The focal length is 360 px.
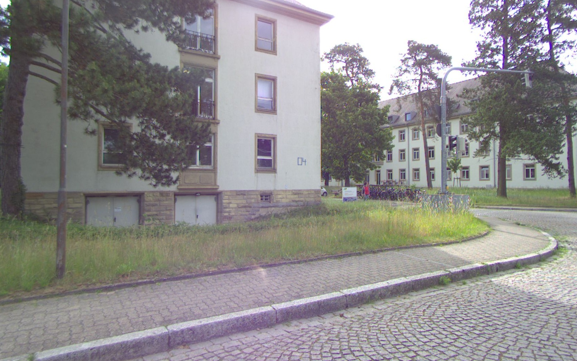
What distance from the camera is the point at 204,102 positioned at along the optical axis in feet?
71.5

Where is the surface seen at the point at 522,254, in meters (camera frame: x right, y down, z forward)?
(4.75, 1.45, 7.62)

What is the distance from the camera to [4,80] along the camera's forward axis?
11.2 m

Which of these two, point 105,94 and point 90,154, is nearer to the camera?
point 105,94

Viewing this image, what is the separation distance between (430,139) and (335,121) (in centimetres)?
3137

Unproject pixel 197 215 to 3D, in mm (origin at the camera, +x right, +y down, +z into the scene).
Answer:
(-5032, 1826, 19497)

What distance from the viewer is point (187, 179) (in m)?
18.7

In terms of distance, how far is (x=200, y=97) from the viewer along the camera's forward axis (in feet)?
62.3

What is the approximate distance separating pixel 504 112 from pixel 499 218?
551 inches

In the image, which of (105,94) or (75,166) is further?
(75,166)

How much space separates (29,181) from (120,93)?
10.2m

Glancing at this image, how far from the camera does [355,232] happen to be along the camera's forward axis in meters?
8.21

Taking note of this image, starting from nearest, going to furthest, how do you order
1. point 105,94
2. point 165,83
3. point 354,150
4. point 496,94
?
1. point 105,94
2. point 165,83
3. point 496,94
4. point 354,150

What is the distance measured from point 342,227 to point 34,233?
278 inches

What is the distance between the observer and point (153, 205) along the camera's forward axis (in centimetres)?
1776

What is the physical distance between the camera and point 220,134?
19838 millimetres

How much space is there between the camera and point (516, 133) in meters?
25.6

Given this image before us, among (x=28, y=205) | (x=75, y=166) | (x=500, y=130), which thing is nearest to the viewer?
(x=28, y=205)

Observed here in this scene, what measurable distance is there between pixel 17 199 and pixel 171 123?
6.21 metres

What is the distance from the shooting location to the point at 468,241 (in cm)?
893

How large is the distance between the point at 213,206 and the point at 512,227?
13.9 metres

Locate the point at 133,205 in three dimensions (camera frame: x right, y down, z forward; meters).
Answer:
(-7.81, 1.19, 17.60)

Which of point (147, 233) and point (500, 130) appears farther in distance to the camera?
point (500, 130)
